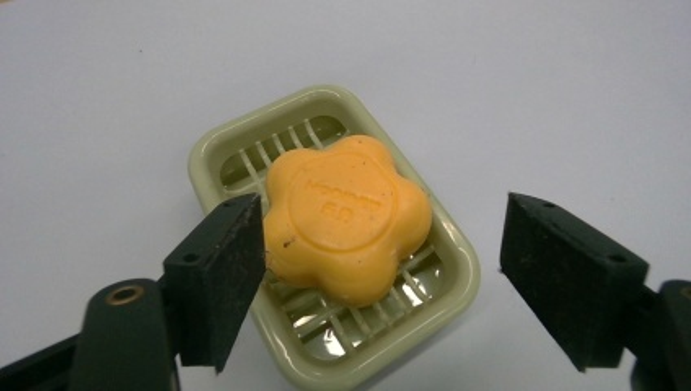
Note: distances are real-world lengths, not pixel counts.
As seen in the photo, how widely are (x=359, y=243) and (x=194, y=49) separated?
18.4 cm

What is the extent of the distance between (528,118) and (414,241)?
12.5 centimetres

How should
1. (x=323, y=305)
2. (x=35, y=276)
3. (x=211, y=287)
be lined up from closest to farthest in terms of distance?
(x=211, y=287) → (x=323, y=305) → (x=35, y=276)

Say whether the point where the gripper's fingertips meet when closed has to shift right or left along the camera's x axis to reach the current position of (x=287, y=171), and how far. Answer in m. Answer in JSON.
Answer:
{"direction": "left", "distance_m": 0.031}

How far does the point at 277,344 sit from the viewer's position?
0.121 meters

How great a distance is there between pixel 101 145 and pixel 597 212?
0.264 metres

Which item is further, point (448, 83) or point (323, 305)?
point (448, 83)

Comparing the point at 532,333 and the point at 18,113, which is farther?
the point at 18,113

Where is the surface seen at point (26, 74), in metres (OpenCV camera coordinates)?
(-0.194, -0.074, 0.214)

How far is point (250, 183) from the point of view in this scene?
16.8 cm

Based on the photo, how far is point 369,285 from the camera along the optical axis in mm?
116

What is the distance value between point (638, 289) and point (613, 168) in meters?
0.158

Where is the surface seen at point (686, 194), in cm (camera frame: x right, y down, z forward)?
(17.6, -0.1, 18.2)

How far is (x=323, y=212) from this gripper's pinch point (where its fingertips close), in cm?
1.8

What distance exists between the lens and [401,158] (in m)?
0.153

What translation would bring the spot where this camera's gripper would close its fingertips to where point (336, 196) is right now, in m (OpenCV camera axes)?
(-0.013, -0.007, 0.009)

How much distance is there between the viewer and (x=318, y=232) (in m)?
0.118

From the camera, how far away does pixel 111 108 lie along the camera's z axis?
0.204 m

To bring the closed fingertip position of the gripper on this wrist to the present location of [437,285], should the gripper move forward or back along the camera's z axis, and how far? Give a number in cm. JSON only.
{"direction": "forward", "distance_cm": 3.2}

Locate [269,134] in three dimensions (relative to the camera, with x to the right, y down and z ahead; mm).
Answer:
(-36, -29, 169)

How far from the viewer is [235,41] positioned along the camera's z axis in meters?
0.228

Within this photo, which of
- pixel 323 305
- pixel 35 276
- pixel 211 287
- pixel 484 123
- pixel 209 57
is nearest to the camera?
pixel 211 287

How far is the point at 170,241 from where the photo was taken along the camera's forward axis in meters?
0.169

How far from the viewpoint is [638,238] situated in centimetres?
17.1

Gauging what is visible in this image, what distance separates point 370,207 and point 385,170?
0.017 m

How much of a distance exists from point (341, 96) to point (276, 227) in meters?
0.077

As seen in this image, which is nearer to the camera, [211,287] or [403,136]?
[211,287]
